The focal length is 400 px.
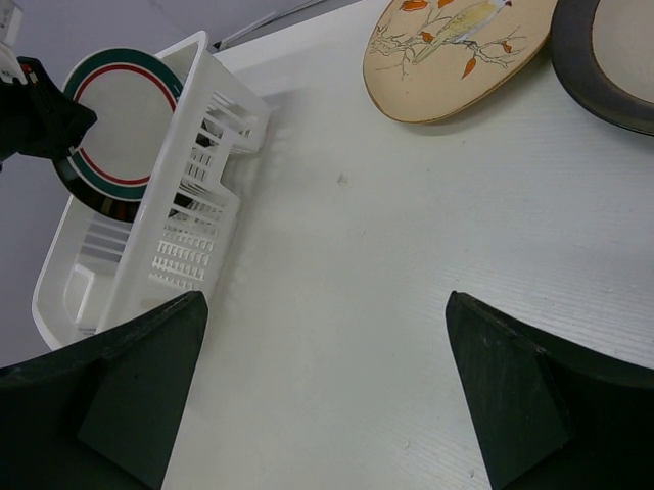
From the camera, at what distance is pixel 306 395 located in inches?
15.66

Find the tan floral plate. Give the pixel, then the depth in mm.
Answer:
(460, 51), 386 mm

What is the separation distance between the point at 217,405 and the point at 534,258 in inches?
15.21

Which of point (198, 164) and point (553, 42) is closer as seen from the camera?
point (553, 42)

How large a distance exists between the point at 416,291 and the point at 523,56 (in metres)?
0.215

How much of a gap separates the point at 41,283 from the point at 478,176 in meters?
0.645

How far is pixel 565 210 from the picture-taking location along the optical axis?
0.291m

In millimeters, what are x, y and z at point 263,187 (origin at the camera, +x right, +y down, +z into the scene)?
(-82, -77, 551)

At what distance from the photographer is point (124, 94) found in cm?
50.9

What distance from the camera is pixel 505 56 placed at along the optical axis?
0.348 meters

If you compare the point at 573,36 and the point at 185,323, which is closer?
the point at 185,323

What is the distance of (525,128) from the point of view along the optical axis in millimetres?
330

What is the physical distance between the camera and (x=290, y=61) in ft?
1.976

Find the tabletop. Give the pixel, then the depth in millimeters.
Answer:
(409,265), 364 millimeters

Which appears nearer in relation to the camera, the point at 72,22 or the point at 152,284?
the point at 152,284

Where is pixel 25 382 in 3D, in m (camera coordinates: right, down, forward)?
(-0.050, 0.023, 0.066)

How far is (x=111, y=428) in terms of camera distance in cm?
8.6

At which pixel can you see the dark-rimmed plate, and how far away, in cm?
(613, 61), 28.6 cm

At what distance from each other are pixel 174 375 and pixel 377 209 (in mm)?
313

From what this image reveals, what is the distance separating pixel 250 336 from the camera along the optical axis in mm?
478
